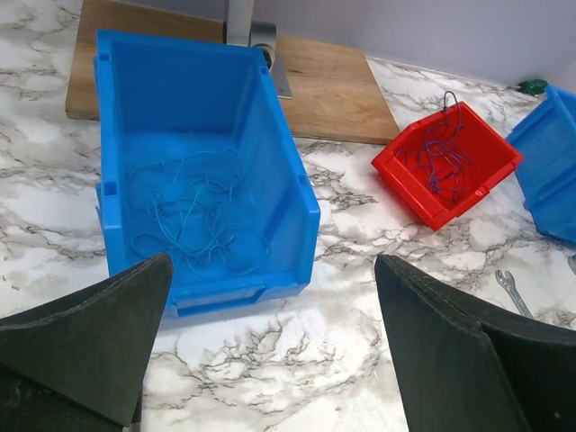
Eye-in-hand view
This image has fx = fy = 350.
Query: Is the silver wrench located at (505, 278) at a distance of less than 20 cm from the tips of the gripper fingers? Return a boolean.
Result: false
